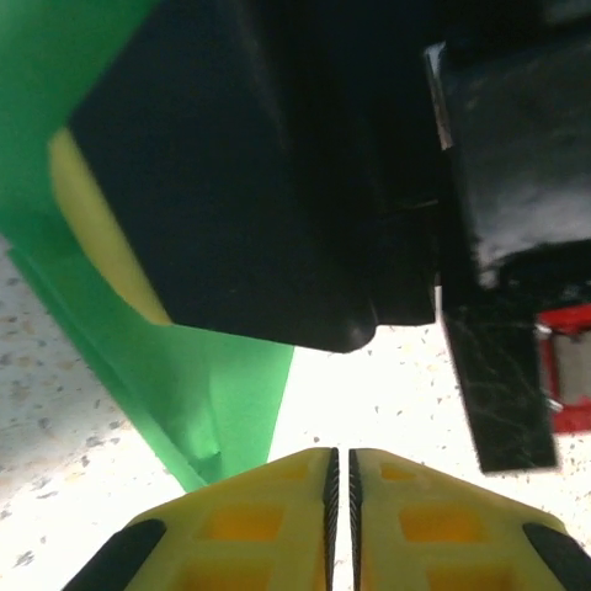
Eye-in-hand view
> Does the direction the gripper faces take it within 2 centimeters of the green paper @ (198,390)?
No.
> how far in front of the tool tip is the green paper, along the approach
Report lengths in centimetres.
Roughly 3.2 centimeters ahead of the tips.
